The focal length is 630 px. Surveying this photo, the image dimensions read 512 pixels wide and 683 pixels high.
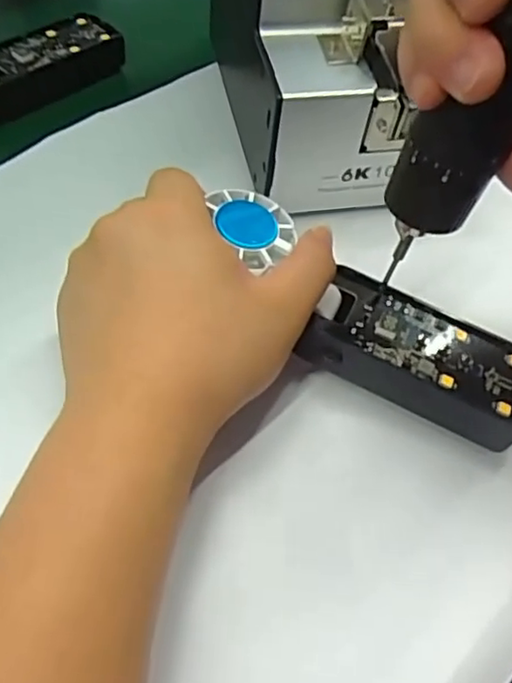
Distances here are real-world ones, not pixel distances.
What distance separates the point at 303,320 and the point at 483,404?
84 mm

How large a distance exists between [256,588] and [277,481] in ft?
0.144

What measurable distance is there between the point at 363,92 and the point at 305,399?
5.80 inches

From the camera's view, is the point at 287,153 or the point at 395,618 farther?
the point at 287,153

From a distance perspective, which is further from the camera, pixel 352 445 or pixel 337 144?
pixel 337 144

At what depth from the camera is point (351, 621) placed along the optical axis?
0.235 meters

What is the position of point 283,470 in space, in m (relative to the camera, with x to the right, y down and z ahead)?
(0.011, 0.055, 0.266)

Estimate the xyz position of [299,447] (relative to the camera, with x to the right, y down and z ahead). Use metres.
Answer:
(0.019, 0.046, 0.273)

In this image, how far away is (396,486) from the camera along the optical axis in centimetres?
26.3

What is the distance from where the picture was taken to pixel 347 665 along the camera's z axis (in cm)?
22.7

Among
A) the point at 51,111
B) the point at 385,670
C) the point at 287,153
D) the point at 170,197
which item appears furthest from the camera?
the point at 51,111

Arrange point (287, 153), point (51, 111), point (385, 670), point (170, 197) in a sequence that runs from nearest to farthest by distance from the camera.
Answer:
point (385, 670)
point (170, 197)
point (287, 153)
point (51, 111)

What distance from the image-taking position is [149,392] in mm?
211

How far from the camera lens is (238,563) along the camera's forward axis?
0.791 feet

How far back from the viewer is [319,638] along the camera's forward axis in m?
0.231

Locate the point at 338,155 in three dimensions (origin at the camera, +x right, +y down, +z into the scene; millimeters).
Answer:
(43, -96, 324)

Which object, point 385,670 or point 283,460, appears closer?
point 385,670

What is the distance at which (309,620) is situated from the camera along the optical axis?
0.233 m

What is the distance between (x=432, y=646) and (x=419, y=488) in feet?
0.191

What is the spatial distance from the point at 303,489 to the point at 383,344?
71mm

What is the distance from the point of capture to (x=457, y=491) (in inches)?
10.34

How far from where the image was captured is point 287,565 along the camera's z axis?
0.796 feet

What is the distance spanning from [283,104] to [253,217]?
60 millimetres
